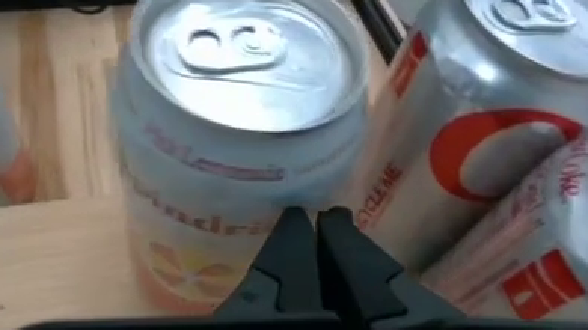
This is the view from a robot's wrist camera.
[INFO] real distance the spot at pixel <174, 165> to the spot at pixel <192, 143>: 0.8 centimetres
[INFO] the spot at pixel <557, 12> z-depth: 14.2 centimetres
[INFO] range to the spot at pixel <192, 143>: 10.1 centimetres
